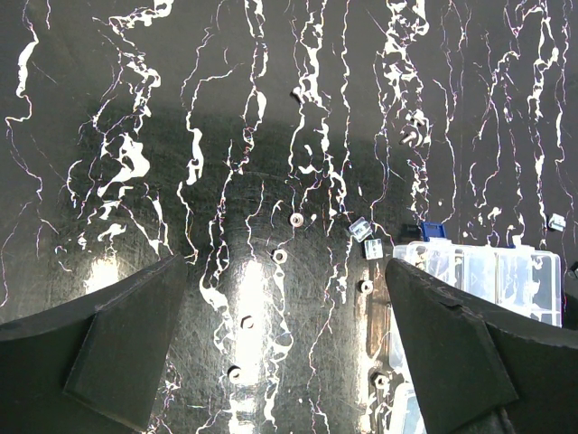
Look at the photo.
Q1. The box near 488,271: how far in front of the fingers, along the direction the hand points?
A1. 14.1cm.

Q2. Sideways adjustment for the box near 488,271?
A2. Right: 23.4cm.

